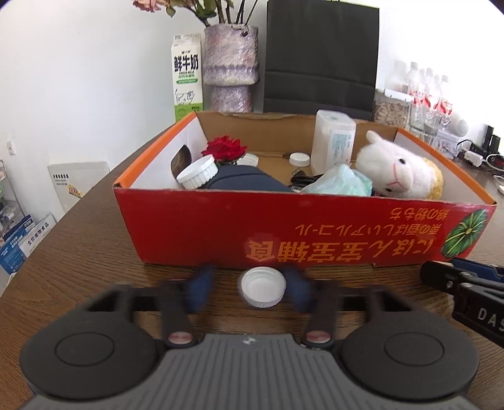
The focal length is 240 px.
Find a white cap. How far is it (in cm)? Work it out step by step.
Pixel: (203, 168)
Edge pixels: (182, 184), (214, 162)
Size in pixels = sqrt((214 - 182)^2 + (184 - 162)^2) = 39 px
Physical size ≈ 3.7 cm
Depth = focal length * physical size / size in pixels = 240 * 3.7 / 39 = 22.8 cm
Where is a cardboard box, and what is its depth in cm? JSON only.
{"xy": [175, 225], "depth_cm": 14.7}
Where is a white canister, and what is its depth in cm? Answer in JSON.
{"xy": [335, 128], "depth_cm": 24.1}
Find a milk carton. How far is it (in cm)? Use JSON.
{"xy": [186, 49], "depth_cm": 44.6}
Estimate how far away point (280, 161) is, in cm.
34.1
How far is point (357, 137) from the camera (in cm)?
32.8
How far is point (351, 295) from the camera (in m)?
0.087
